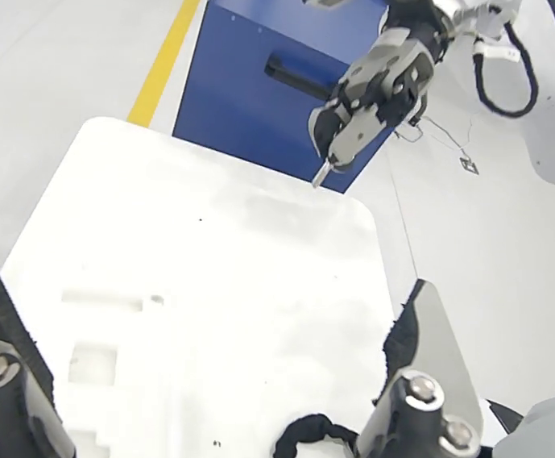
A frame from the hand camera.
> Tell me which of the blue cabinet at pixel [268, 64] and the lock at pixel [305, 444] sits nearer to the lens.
lock
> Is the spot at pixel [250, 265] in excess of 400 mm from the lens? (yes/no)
Yes.
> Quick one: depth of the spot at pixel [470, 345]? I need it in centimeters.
168.6
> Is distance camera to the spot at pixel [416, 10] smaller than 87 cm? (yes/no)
Yes.
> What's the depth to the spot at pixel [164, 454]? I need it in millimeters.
356
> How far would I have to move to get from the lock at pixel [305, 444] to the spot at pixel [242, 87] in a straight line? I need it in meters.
0.615
